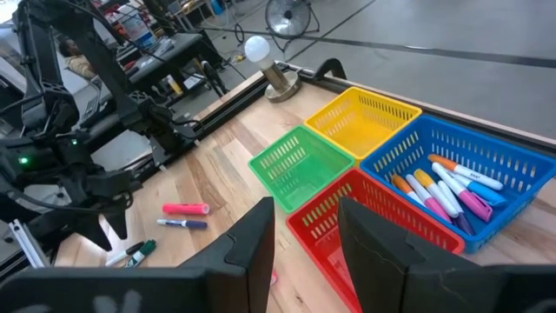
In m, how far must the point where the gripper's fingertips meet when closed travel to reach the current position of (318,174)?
0.351

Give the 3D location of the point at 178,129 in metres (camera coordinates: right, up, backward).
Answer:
(-0.266, 0.077, -0.749)

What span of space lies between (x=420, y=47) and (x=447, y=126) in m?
2.255

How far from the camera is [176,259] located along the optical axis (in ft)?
1.519

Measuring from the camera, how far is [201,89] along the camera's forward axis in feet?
11.478

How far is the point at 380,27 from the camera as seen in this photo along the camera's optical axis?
9.219 feet

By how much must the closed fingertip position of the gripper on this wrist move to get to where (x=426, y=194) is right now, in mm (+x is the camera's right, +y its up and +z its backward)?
(163, -24, -222)

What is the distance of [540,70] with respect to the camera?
4.988ft

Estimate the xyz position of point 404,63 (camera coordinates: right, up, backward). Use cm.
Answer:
(96.5, 72.4, -215.9)

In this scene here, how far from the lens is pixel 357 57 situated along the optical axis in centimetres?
257.1

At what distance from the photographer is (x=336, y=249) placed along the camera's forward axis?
34.9 centimetres

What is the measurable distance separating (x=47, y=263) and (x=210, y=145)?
441 mm

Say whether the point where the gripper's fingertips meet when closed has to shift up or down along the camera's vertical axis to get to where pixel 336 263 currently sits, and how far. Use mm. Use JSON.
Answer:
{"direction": "down", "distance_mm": 108}

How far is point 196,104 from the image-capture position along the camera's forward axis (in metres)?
3.209

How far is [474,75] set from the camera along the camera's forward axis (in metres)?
1.726

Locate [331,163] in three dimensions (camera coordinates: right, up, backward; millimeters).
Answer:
(80, -7, -431)

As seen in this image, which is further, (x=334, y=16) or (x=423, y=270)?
(x=334, y=16)

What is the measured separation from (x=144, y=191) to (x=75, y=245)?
7.55 inches

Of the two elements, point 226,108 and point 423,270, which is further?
point 226,108

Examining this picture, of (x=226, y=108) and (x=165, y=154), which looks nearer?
(x=165, y=154)

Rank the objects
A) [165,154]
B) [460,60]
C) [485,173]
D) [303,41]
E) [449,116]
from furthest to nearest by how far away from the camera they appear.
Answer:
[303,41], [460,60], [165,154], [449,116], [485,173]

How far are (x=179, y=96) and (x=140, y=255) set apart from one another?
3.295 meters

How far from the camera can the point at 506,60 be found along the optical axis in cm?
169.6

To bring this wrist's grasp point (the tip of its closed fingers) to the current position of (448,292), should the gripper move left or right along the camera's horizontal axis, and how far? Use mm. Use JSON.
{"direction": "right", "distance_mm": 18}

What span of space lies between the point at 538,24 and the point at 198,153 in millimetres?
2321

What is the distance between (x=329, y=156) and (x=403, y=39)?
2.464m

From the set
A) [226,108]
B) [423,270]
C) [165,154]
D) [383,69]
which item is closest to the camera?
[423,270]
